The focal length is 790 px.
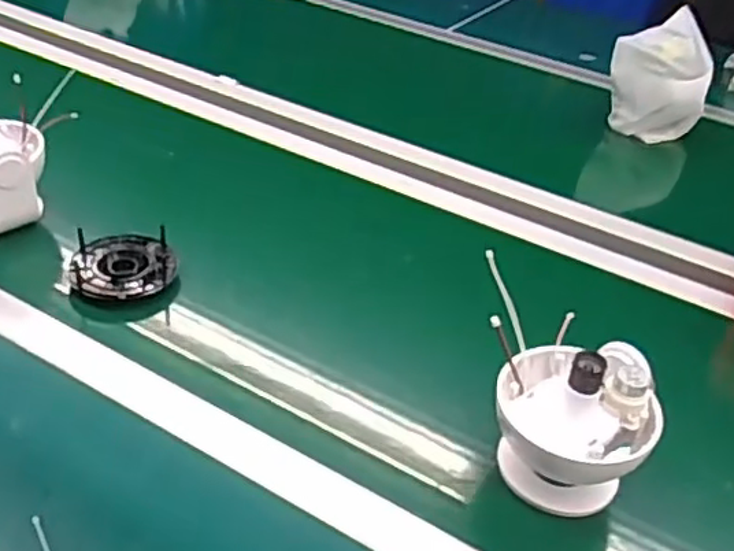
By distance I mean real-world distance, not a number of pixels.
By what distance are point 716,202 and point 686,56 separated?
356 millimetres

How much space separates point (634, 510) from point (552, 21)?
1.697 meters

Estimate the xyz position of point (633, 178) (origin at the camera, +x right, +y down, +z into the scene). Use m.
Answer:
(0.367, -0.133, 1.092)

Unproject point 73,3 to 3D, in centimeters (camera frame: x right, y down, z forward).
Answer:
(-55.5, -51.4, 150.3)

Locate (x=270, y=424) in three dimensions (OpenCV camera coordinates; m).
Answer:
(-0.077, 0.119, 0.637)

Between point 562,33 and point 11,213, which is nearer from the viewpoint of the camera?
point 11,213

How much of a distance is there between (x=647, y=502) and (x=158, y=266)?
573 mm

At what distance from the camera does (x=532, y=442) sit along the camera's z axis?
55.1 centimetres

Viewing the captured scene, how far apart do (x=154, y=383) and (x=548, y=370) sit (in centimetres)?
31.7

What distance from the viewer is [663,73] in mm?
1009

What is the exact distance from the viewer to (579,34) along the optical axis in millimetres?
2260

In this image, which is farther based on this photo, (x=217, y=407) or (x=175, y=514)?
(x=217, y=407)

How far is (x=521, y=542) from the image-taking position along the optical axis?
24.38 inches

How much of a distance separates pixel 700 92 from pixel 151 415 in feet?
2.628

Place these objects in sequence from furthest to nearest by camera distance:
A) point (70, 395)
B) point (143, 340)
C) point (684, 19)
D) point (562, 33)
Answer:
1. point (562, 33)
2. point (684, 19)
3. point (143, 340)
4. point (70, 395)

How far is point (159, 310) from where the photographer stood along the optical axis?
753mm

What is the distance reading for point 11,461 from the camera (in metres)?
0.580

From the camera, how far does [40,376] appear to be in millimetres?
645

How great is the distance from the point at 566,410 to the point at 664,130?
24.89 inches

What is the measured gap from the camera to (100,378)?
64.8cm

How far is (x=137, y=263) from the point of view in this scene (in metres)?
0.754

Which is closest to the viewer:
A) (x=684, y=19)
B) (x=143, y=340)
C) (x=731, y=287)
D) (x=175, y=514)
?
(x=175, y=514)

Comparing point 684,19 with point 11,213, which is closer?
point 11,213
